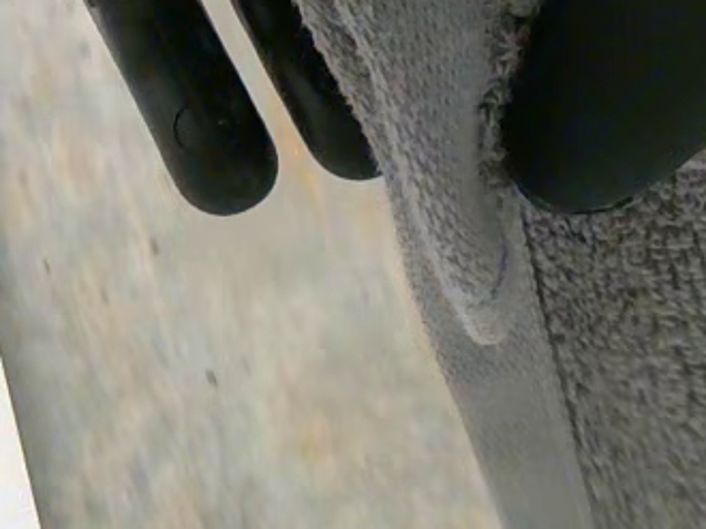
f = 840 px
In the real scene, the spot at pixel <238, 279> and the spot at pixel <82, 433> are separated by 0.134 meters, point to point.
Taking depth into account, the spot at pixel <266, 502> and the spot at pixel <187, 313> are 0.126 meters apart.
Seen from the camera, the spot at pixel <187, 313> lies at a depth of 0.554 meters.
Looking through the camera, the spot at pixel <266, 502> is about 0.533 meters away.
